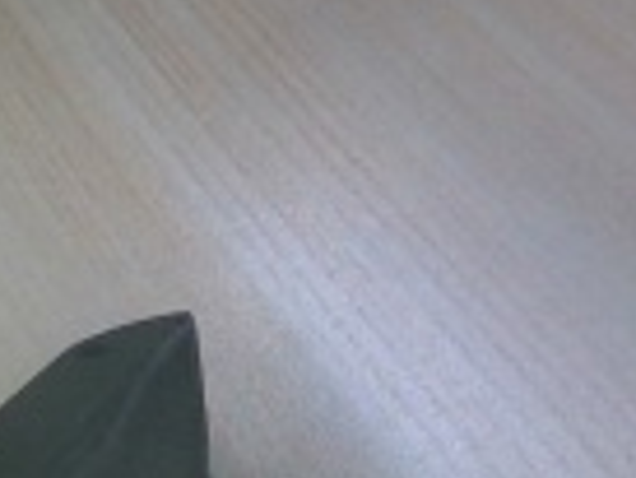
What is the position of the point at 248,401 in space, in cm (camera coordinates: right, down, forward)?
(-0.7, 1.8, 11.3)

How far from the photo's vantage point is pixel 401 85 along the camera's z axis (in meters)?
0.13

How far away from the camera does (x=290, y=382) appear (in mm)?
113

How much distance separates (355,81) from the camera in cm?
13.5

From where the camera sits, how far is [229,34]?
0.14m

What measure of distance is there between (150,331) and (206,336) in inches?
1.09

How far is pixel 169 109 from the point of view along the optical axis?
0.450ft

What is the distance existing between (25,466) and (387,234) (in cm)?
6.0

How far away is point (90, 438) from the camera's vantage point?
0.07m

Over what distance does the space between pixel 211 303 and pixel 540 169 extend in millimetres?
42

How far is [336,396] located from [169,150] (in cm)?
4.1

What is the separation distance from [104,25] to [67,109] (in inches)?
0.57

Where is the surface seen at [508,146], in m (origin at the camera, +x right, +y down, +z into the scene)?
(0.024, -0.012, 0.125)

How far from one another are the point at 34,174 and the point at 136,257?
0.064ft

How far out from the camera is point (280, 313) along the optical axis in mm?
118

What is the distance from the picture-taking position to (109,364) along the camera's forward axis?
0.09m

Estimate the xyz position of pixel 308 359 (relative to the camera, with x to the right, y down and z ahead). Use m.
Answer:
(-0.001, 0.014, 0.114)

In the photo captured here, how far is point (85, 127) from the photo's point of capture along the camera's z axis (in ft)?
0.45
